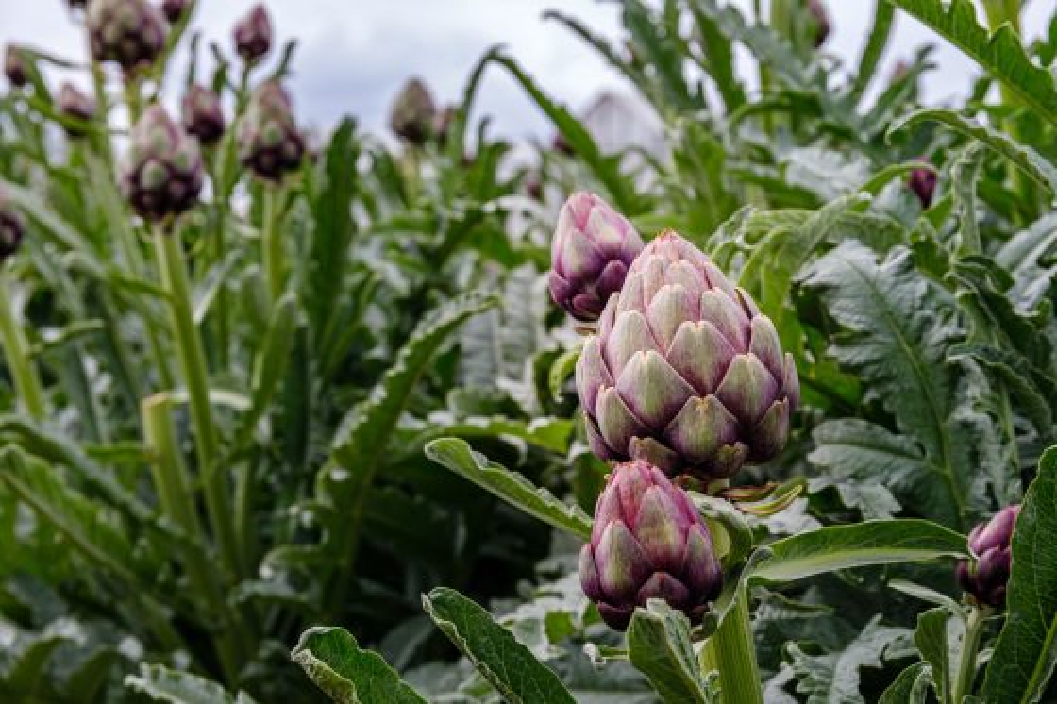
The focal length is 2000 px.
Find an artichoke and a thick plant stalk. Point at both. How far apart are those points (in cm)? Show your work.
Artichoke: pixel (686, 368), depth: about 86.3 cm
Thick plant stalk: pixel (197, 389), depth: about 178.0 cm
Offset in the image plane: about 36.5 cm
Depth offset = 178.0 - 86.3 = 91.7 cm
Straight-line distance = sqrt(offset in the image plane^2 + depth offset^2) = sqrt(36.5^2 + 91.7^2) = 98.7 cm
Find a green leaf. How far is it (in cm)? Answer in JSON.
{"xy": [508, 486], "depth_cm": 90.7}
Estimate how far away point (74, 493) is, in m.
1.73
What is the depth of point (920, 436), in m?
1.16
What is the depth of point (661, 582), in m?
0.85
